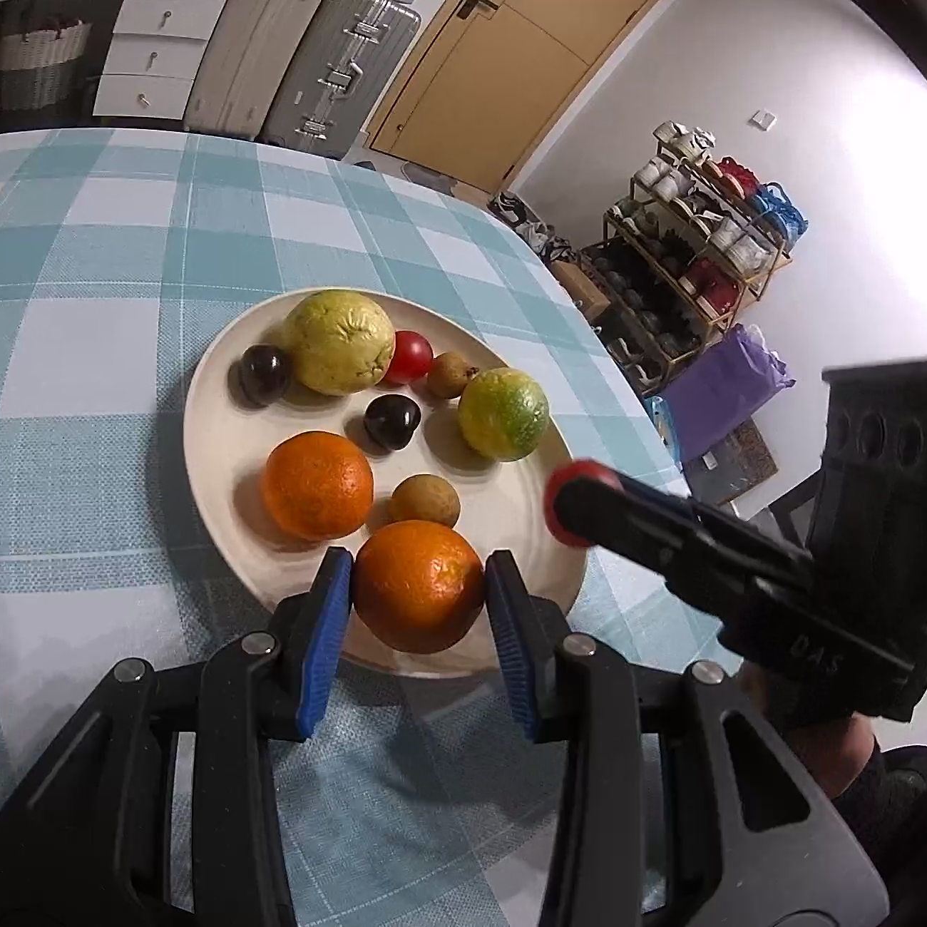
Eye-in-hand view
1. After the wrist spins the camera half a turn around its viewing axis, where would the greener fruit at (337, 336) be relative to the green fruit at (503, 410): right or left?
right
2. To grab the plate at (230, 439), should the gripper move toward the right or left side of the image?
left
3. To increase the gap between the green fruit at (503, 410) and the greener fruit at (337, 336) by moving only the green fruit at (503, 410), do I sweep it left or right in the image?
right
